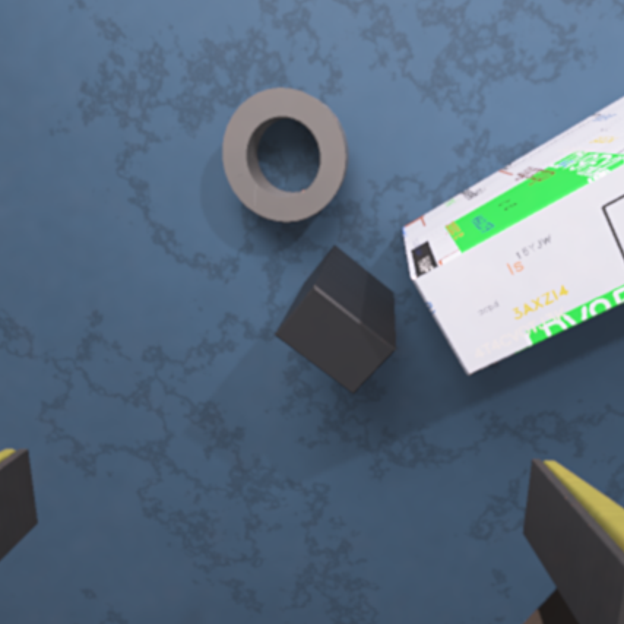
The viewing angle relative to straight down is 21°.
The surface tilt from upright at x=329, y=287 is 1°.
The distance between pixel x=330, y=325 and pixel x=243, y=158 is 3 inches.
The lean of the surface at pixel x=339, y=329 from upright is 90°.
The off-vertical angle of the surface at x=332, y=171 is 90°.
